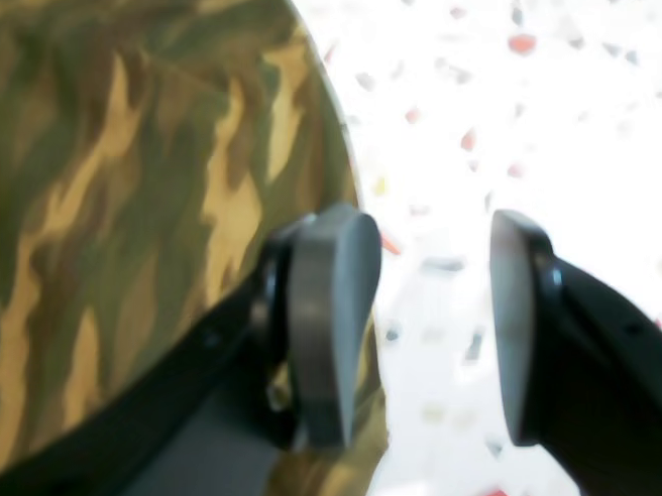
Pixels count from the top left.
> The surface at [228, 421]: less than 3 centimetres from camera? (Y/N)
N
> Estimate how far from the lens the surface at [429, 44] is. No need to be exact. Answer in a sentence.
The surface at [429, 44] has a depth from the camera of 25 centimetres.
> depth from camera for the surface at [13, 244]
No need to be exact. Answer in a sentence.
In camera coordinates, the surface at [13, 244] has a depth of 24 centimetres.
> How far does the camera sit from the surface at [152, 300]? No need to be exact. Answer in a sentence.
The z-distance from the camera to the surface at [152, 300] is 23 centimetres.
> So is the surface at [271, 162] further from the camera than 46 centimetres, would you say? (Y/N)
N
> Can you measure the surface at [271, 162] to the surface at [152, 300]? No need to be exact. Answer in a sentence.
The surface at [271, 162] and the surface at [152, 300] are 7 centimetres apart.
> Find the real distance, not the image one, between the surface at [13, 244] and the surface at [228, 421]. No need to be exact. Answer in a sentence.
The actual distance between the surface at [13, 244] and the surface at [228, 421] is close to 20 centimetres.
